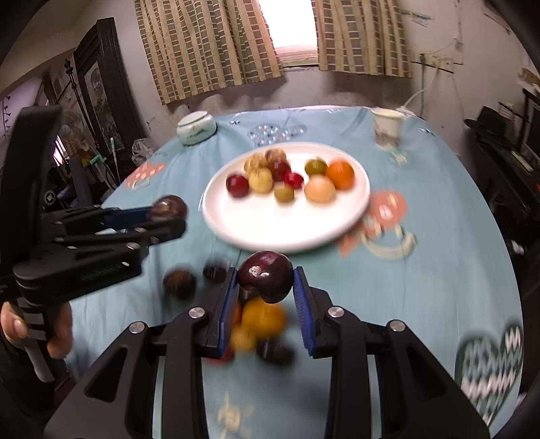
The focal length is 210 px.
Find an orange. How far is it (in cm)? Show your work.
Pixel: (340, 171)
Endpoints: (331, 162), (351, 187)
Size in pixels = sqrt((351 - 331)**2 + (187 - 162)**2) = 32 px
Physical size ~ 4.7 cm
Depth = focal length * physical size / size in pixels = 210 * 4.7 / 32 = 30.8 cm
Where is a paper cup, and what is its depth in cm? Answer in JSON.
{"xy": [387, 121], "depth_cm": 32.9}
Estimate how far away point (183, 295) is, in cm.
22.6
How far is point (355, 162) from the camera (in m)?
0.310
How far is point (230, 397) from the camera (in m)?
0.142
